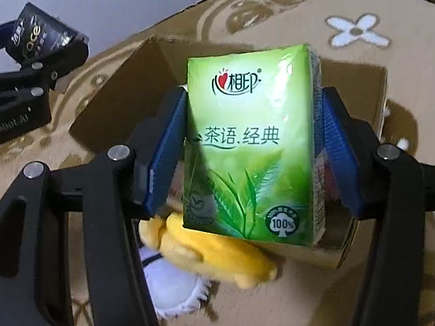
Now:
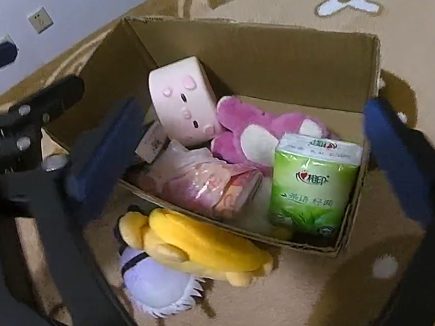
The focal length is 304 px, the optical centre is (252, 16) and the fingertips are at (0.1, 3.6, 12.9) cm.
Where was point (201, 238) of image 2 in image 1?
[215, 240]
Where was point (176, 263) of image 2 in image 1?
[190, 263]
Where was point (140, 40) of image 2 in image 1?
[165, 57]
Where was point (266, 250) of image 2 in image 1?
[272, 258]
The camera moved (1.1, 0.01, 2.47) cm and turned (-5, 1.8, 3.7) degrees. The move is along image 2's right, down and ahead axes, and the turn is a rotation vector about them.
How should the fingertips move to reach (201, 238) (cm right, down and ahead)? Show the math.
Match in image 1: (215, 240)
Lens distortion: too large to triangulate
Estimated depth ≈ 15.0 cm
Right of the camera ≈ -3.1 cm
Down from the camera ≈ 13.8 cm
Offset = (right, down, depth) - fingertips = (-3.1, 13.8, 15.0) - (0.1, 3.6, 12.9) = (-3.2, 10.2, 2.1) cm
Is that point where the fingertips would close? no
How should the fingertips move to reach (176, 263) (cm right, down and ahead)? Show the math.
Match in image 1: (190, 263)
Lens distortion: large, but it has little effect on this depth
With the camera's turn undone = (190, 263) rotated by (5, -1.8, -3.7) degrees = (199, 227)
Shift in y = 227 - 263 = -36 px
Pixels from centre = 227 - 16 = 211 px
Depth = (focal length × move down - pixels from centre × move ahead) / shift = (304 × 0.01 - 211 × 2.47) / (-36) = (3.04 - 521.17) / (-36) = -518.13 / (-36) = 14.4 cm
Right of the camera ≈ -4.9 cm
Down from the camera ≈ 16.0 cm
Offset = (right, down, depth) - fingertips = (-4.9, 16.0, 14.4) - (0.1, 3.6, 12.9) = (-5.0, 12.4, 1.5) cm
Is that point where the fingertips would close? no
